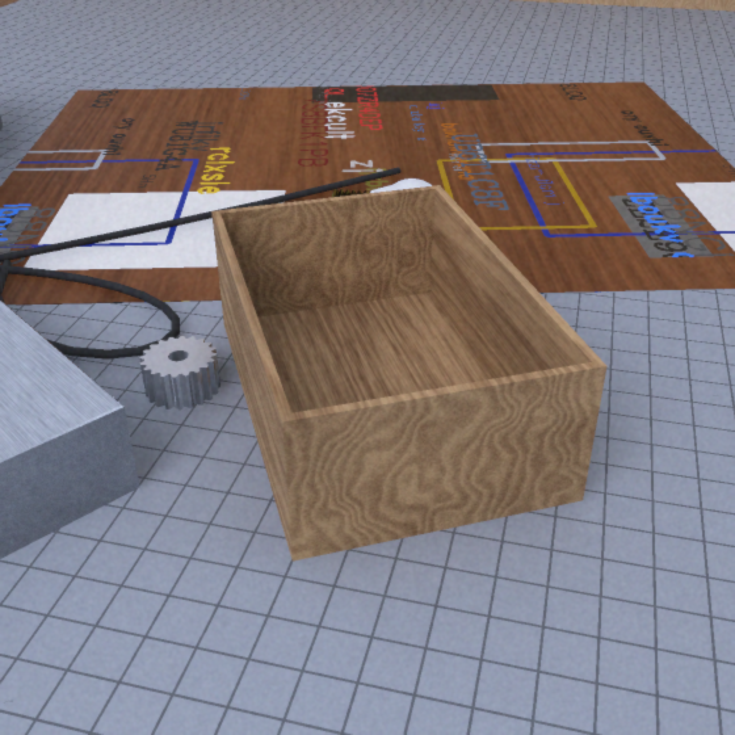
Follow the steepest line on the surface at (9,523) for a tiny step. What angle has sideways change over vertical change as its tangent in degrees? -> 0
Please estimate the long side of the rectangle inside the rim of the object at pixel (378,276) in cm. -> 12
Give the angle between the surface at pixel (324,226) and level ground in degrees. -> 90
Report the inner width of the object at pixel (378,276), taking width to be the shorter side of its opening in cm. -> 8
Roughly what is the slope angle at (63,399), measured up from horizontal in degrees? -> 0
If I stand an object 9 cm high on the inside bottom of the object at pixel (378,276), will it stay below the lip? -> No
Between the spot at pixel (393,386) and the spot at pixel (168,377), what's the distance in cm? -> 8
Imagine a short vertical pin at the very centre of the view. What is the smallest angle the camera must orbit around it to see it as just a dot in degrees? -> 56
